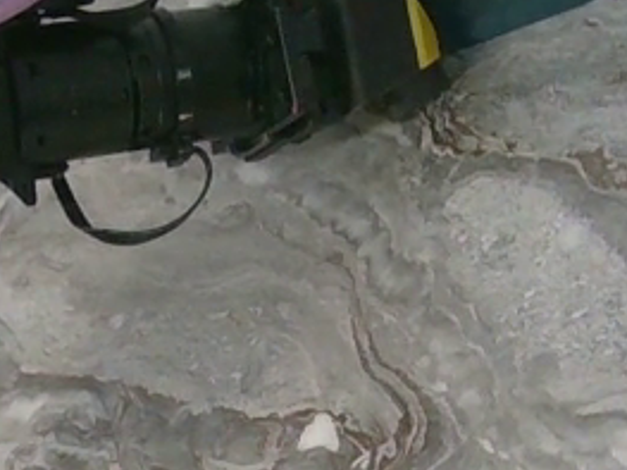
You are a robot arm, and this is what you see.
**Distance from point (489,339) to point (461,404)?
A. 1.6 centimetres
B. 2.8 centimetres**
B.

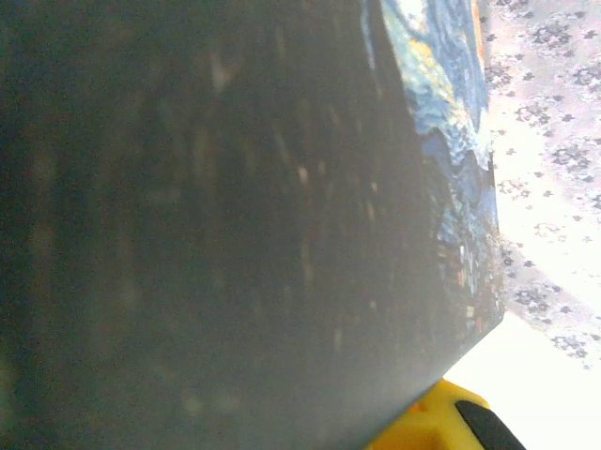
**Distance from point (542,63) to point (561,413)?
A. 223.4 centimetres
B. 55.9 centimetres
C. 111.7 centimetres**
B.

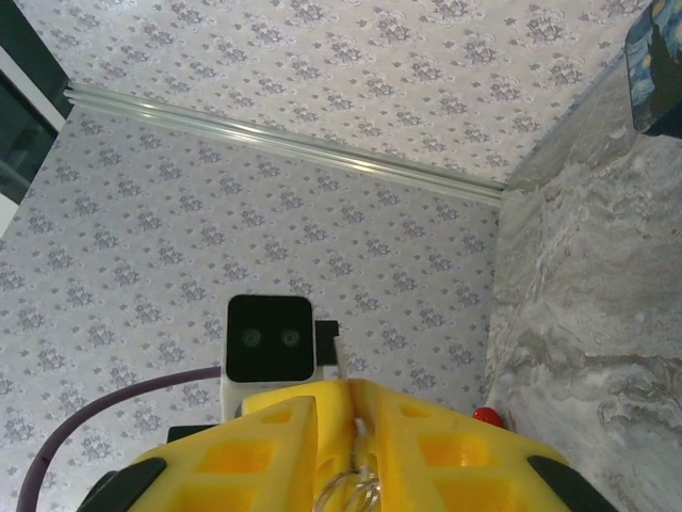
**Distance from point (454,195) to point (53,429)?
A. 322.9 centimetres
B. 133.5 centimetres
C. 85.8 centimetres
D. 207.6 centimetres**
C.

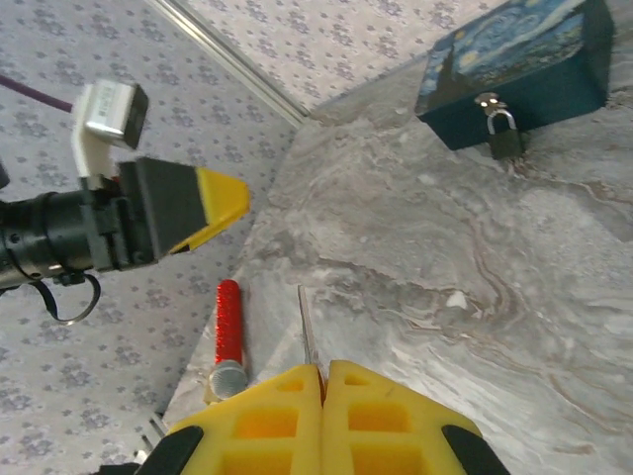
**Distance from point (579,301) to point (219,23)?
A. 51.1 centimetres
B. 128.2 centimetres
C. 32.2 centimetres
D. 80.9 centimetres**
D.

